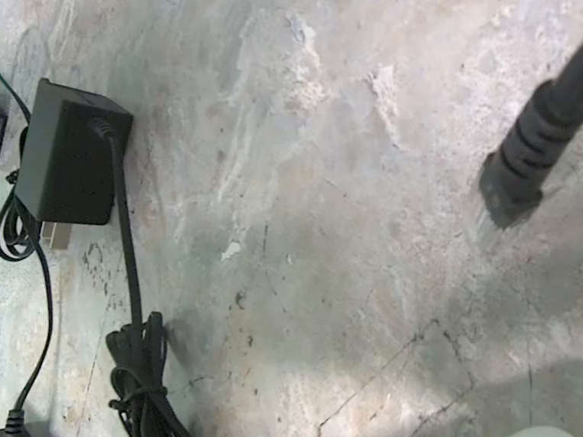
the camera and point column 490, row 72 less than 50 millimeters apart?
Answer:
No.
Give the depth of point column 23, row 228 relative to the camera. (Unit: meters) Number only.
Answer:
0.328
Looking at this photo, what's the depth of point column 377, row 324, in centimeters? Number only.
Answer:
13.8
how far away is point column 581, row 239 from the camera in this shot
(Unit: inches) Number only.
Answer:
3.7
